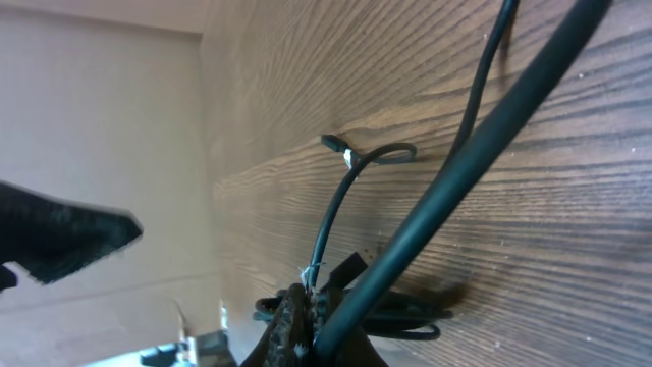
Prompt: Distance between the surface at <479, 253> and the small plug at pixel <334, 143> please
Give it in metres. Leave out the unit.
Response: 0.146

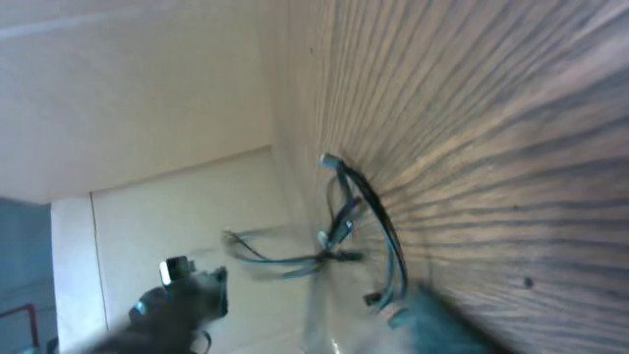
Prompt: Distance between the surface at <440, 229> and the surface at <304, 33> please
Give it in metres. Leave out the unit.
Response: 0.208

